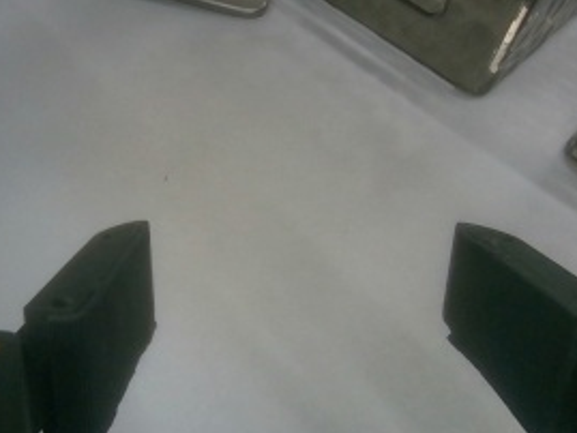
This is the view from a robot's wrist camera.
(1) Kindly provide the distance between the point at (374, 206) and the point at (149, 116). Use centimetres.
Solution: 12.9
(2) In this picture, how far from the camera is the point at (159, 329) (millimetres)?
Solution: 196
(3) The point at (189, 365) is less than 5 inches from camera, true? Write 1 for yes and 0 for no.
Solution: 0
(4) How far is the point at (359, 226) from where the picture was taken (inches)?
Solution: 8.6
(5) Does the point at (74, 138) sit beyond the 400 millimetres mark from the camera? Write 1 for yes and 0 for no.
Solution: 0
